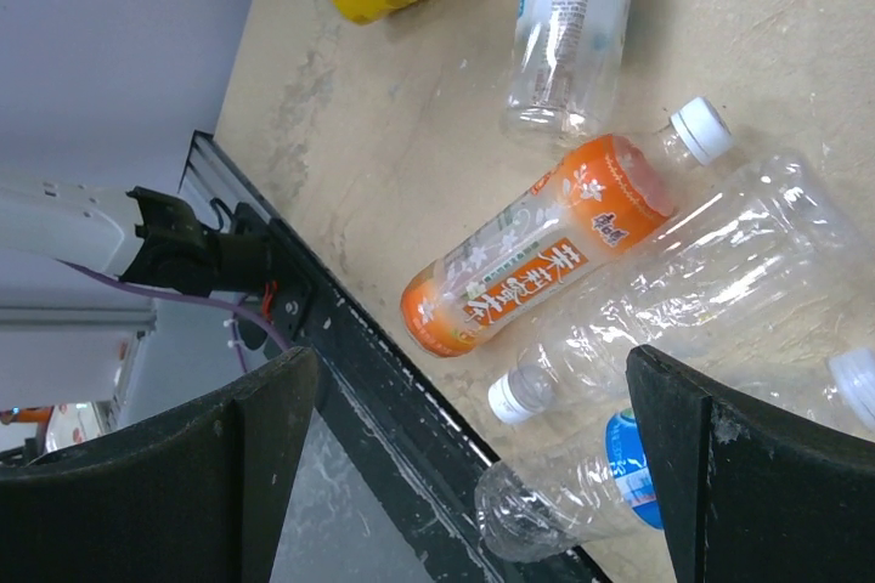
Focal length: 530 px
Question: The bottle at (597,203) is on the left or the right of the end effector?
Answer: Confirmed: right.

Question: How far forward must the end effector still travel before its fingertips come level with the bottle at (597,203)?
Answer: Estimated 119 millimetres.

